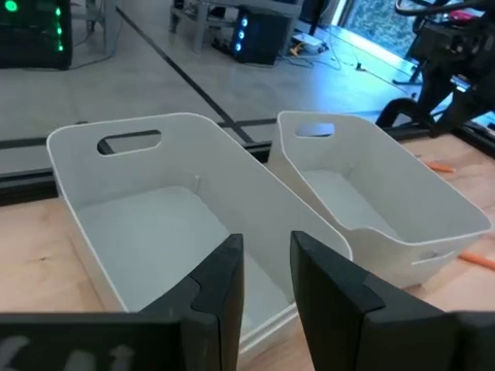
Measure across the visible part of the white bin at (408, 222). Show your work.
Physical size ≈ 20.9 cm
Opposite edges: (277, 120), (449, 261)
Apparent size = sqrt((449 - 277)^2 + (261 - 120)^2) = 222 px
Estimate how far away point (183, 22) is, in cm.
360.0
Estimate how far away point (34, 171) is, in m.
0.293
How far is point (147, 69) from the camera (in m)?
2.623
